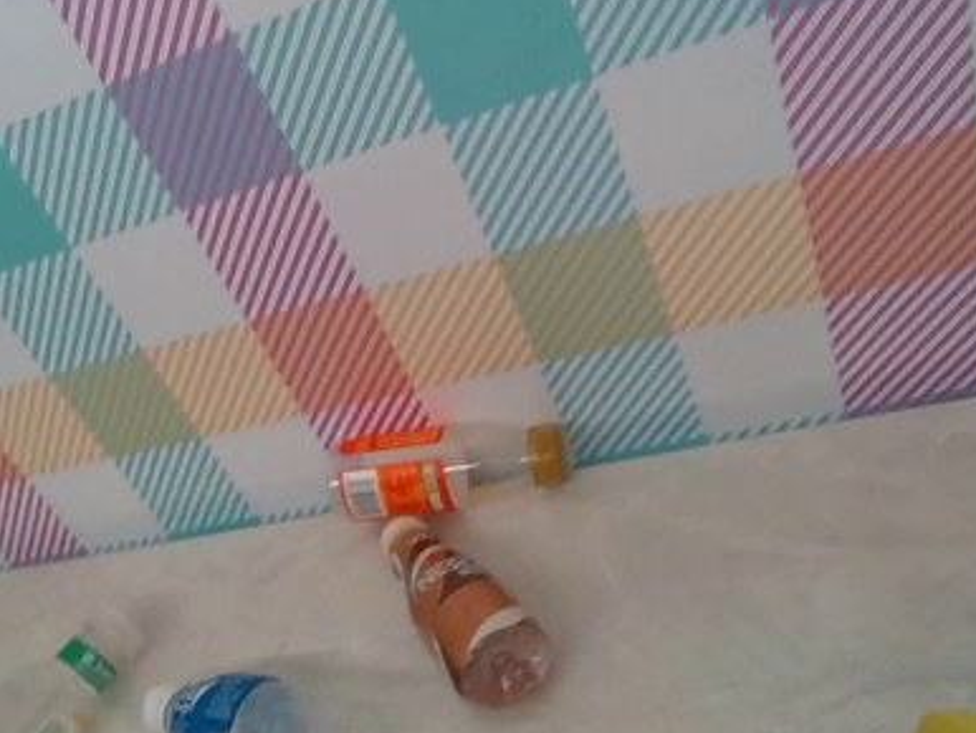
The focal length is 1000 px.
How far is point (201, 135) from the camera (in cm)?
58.0
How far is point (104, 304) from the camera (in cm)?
67.9
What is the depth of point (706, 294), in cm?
59.4
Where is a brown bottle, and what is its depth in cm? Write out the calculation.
Location: (491, 650)
Edge pixels: (424, 631), (499, 585)
Span in the image = sqrt((499 - 424)**2 + (631 - 585)**2) = 88 px
True span ~ 4.9 cm
Distance = focal length * true span / span in the image = 1000 * 4.9 / 88 = 55.7 cm
